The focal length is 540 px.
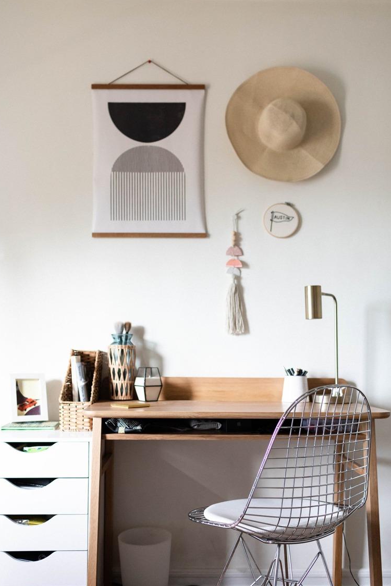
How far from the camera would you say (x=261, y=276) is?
2.49 m

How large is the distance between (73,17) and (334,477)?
7.77 feet

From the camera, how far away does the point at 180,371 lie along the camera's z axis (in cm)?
245

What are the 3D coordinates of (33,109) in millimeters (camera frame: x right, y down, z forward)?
(-762, -862, 2519)

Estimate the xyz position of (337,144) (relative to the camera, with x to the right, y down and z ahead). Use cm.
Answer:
(66, -70, 250)

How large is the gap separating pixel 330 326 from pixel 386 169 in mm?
789

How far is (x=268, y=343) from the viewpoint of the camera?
247cm

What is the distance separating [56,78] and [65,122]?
0.71ft

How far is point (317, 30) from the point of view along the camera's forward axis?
255cm

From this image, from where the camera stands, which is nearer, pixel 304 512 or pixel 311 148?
pixel 304 512

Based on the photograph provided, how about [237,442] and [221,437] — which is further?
[237,442]

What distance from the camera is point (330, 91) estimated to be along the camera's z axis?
8.26 ft

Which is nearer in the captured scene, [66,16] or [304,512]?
[304,512]

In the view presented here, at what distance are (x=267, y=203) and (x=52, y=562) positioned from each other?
1.73 metres

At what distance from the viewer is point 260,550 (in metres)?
2.38

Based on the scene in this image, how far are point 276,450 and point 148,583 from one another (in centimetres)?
73

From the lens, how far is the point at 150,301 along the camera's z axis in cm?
248

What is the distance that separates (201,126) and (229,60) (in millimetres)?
346

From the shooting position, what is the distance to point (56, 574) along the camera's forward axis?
195cm

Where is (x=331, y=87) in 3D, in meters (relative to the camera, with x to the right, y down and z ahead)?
(0.65, -0.97, 2.54)

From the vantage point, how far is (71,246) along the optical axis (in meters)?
2.49
